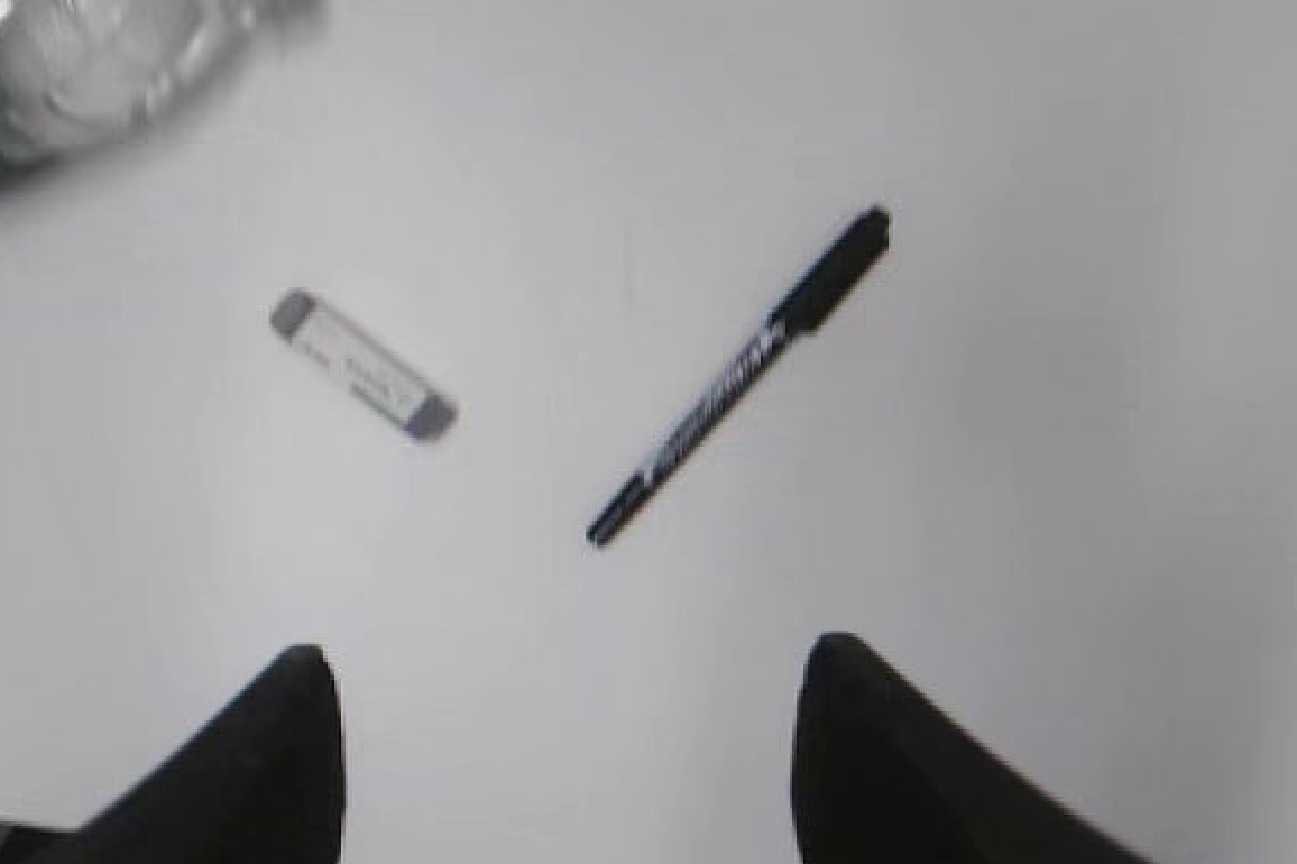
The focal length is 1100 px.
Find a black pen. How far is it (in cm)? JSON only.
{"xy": [860, 245], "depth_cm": 33.2}
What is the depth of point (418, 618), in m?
0.36
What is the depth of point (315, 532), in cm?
35.8
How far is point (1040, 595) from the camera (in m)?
0.35
